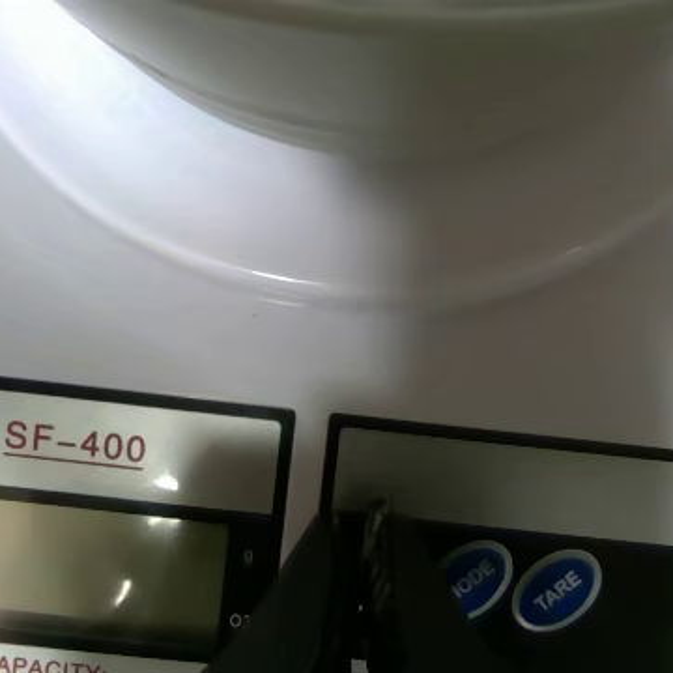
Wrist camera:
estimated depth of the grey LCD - 9.5 cm
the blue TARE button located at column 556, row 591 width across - 1.1 cm
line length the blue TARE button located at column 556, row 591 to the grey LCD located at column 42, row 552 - 8.2 cm
